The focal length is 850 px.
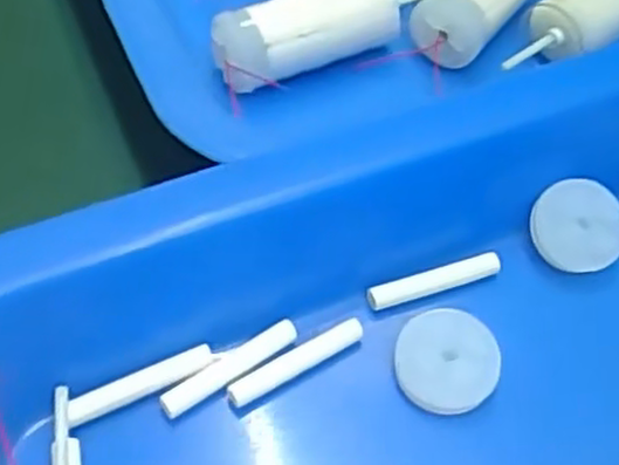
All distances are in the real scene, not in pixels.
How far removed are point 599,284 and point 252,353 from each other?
0.08 m

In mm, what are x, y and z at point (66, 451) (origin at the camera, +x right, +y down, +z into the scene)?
(-45, 40, 161)

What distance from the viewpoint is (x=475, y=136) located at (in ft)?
0.59

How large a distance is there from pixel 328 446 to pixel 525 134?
0.259 ft

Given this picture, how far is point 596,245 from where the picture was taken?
19.0 centimetres

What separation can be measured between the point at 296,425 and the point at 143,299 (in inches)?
1.55

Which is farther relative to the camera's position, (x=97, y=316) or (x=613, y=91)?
(x=613, y=91)

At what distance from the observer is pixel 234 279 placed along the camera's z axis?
0.18 metres

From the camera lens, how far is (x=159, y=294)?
0.17 m

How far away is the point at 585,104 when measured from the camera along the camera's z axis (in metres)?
0.19

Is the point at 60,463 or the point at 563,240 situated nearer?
the point at 60,463

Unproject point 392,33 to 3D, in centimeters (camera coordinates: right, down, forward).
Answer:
(2.3, -5.4, 22.9)

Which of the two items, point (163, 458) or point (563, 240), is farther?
point (563, 240)

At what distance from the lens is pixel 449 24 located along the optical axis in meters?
0.23

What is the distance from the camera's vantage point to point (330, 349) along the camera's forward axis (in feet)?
0.58

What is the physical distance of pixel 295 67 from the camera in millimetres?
224

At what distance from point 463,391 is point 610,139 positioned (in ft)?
0.23

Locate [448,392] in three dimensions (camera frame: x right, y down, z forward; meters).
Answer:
(0.028, 0.032, 0.171)

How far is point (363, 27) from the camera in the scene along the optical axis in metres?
0.22
